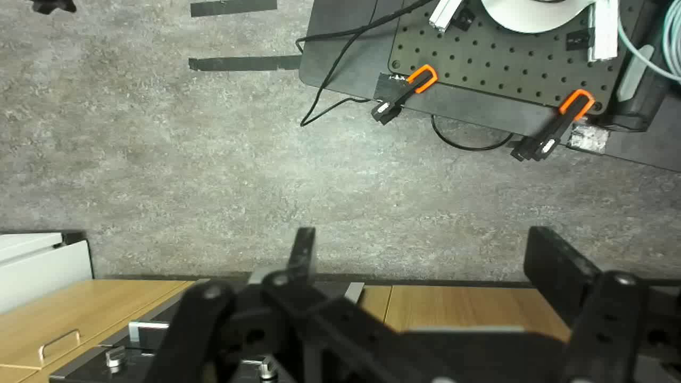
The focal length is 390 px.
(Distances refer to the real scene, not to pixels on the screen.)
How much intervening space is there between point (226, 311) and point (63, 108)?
1.930 metres

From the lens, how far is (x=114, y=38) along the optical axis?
4.994ft

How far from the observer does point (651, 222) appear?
120.5 centimetres

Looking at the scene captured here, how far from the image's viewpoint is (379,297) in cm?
121.2

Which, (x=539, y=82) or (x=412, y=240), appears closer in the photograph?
(x=539, y=82)

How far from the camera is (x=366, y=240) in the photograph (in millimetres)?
1404

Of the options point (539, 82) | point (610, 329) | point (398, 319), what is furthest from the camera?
point (398, 319)

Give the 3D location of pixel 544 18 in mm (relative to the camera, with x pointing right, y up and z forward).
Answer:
(267, 228, 514)

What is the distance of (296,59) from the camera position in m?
1.380

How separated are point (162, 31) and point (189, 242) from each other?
32.41 inches

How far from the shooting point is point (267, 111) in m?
1.426

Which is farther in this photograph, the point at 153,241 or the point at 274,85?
the point at 153,241

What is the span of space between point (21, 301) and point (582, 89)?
180.1cm

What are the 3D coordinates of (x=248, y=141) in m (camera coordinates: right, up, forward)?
(-0.350, 0.189, 1.457)

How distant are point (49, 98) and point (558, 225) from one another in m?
2.021

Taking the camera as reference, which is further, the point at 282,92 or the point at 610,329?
the point at 282,92

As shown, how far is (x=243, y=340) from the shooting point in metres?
0.113

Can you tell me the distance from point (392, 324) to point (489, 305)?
0.295 meters

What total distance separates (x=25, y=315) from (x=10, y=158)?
85.2 cm

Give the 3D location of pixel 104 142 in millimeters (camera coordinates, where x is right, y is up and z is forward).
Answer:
(-975, 203, 1601)

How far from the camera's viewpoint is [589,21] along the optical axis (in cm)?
50.6

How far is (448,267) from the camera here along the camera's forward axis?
1353mm

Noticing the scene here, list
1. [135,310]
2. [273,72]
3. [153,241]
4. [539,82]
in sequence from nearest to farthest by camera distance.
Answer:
[539,82], [135,310], [273,72], [153,241]
